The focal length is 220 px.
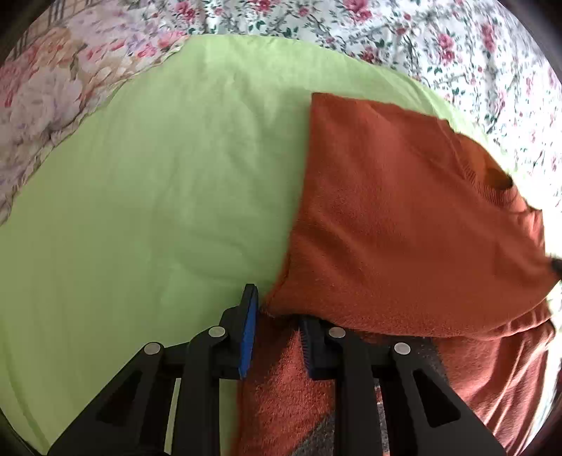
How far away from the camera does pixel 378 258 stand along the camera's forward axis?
0.396ft

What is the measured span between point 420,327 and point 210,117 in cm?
23.9

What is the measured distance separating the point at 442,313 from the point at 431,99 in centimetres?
29.4

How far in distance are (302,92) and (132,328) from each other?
10.19 inches

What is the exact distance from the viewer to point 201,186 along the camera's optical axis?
0.149 m

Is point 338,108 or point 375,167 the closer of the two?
point 375,167

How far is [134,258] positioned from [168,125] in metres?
0.130

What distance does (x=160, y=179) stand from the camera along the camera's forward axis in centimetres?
14.8

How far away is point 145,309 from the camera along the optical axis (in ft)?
0.359

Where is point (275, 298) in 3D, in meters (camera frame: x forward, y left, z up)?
(0.105, 0.001, -0.031)

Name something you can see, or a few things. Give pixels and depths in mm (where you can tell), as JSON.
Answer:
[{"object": "pink flowered cushion", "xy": [45, 91]}, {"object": "floral bedspread", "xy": [421, 42]}, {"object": "rust-orange knit sweater", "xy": [403, 225], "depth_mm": 133}, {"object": "light green sheet", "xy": [158, 210], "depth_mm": 138}]

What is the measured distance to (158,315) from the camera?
0.110m

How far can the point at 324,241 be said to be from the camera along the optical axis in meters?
0.120

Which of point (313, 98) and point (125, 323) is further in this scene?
point (313, 98)

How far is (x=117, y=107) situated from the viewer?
0.585 ft

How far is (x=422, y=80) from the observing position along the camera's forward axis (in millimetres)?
212

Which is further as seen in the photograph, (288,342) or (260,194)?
(260,194)

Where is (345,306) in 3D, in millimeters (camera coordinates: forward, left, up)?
(104, -35, -36)
